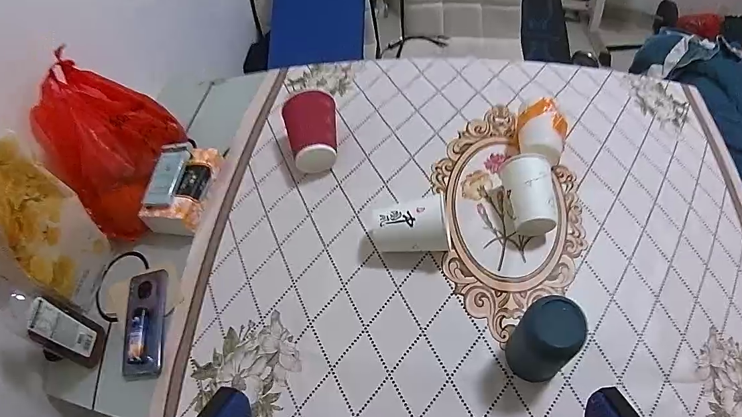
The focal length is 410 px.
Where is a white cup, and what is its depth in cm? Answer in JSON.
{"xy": [407, 228], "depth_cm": 47.3}
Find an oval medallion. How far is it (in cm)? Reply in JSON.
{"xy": [507, 224], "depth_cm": 53.2}
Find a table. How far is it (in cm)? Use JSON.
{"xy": [648, 230], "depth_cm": 51.7}
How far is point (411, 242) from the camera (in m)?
0.481
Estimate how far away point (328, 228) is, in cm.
54.5
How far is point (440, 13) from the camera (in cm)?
116.2
